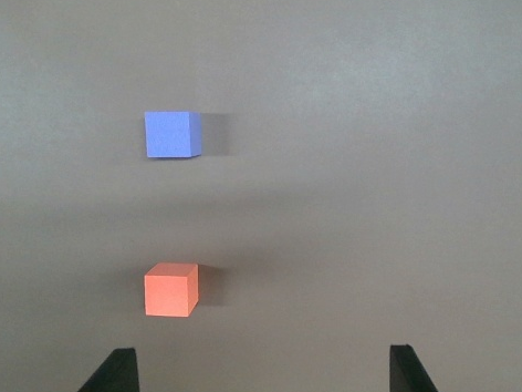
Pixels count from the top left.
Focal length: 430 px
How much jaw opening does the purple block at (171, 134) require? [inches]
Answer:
roughly 3.1 inches
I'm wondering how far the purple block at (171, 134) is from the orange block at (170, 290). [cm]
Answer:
Around 21.9 centimetres, point to point.
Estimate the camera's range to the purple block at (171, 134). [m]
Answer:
Roughly 0.568 metres from the viewpoint.
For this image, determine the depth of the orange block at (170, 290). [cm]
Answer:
About 60.7 centimetres.
